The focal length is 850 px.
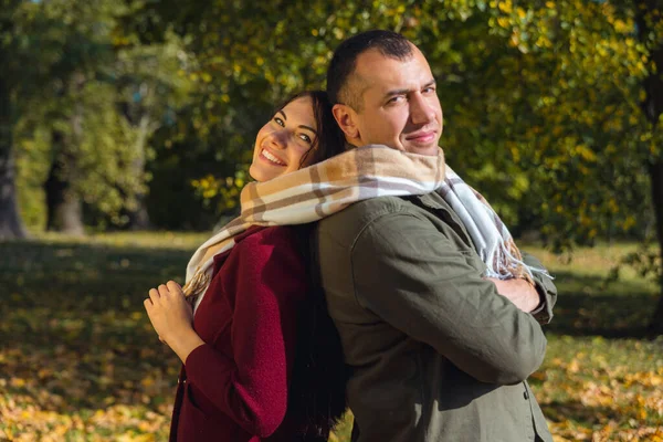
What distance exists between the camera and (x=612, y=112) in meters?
7.37

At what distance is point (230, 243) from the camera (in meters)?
2.16

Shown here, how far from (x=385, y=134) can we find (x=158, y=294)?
762 millimetres

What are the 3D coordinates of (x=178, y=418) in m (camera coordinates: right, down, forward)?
(-0.40, 0.52, 2.24)

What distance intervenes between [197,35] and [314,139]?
6734 millimetres

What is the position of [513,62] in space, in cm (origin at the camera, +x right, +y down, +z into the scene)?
(146, -127, 679)

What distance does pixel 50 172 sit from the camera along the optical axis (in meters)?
26.2

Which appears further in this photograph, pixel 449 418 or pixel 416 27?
pixel 416 27

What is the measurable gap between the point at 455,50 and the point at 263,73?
232cm

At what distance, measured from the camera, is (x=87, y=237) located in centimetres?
2462

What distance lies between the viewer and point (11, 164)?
20969 mm

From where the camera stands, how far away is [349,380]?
6.45ft

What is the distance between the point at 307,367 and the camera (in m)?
2.02

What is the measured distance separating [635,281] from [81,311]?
10.4 m

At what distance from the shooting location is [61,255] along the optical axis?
1697 cm

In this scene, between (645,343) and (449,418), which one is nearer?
(449,418)

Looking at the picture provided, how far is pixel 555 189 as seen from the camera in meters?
7.11

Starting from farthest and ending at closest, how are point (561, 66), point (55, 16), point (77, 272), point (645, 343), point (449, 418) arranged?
point (55, 16) → point (77, 272) → point (645, 343) → point (561, 66) → point (449, 418)

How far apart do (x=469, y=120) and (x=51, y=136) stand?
1976cm

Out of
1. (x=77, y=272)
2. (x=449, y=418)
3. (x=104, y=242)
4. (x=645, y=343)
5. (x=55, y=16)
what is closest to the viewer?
(x=449, y=418)

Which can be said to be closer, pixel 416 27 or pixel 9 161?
pixel 416 27

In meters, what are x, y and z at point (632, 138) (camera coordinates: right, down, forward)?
(2.56, -0.70, 7.20)

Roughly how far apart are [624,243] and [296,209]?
95.9ft
